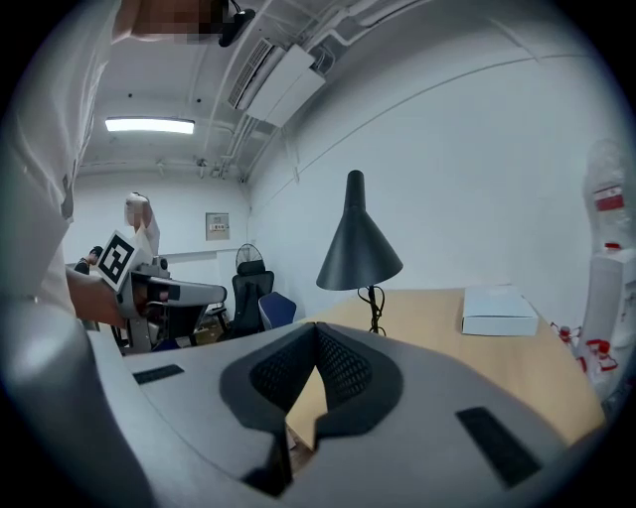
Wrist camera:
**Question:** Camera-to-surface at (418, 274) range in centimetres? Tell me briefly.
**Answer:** The depth is 87.3 cm.

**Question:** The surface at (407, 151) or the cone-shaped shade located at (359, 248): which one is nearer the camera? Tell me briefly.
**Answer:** Going with the cone-shaped shade located at (359, 248).

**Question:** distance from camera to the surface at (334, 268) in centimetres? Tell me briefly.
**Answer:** Its depth is about 22.8 cm.

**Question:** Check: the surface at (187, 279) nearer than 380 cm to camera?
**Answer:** Yes.

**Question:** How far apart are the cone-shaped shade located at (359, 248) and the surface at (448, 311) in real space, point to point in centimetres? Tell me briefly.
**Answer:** About 61.3 cm.

